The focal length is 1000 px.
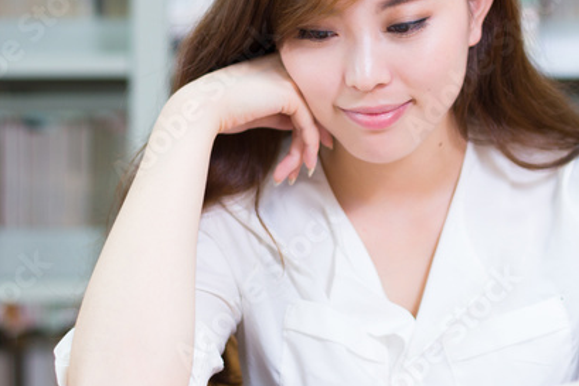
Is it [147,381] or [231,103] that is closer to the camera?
[147,381]

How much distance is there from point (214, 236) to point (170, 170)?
200 millimetres

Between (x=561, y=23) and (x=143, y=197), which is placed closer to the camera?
(x=143, y=197)

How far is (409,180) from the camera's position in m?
1.19

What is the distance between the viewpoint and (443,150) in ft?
3.91

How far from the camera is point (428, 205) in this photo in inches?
46.4

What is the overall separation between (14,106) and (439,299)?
53.3 inches

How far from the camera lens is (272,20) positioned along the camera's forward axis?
1084 millimetres

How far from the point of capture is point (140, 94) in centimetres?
183

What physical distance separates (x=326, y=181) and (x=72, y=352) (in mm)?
399

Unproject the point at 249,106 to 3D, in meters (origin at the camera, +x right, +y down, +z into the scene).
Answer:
(-0.04, -0.09, 1.05)

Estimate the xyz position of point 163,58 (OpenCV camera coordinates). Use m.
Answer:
(-0.23, -0.25, 1.83)

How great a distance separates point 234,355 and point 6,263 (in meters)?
0.87

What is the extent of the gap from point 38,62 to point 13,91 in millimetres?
313

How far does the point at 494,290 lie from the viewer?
112 cm

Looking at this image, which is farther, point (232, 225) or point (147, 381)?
point (232, 225)

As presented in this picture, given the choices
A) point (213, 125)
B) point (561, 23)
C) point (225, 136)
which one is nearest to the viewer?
point (213, 125)

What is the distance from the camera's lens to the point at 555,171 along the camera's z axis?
1157mm

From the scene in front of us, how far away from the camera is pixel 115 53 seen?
81.2 inches

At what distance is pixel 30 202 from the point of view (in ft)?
6.63

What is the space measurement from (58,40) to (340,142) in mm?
1160

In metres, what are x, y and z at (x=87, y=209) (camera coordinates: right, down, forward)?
(-0.40, 0.03, 2.03)

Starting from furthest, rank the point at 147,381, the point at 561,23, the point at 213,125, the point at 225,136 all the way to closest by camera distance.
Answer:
the point at 561,23, the point at 225,136, the point at 213,125, the point at 147,381
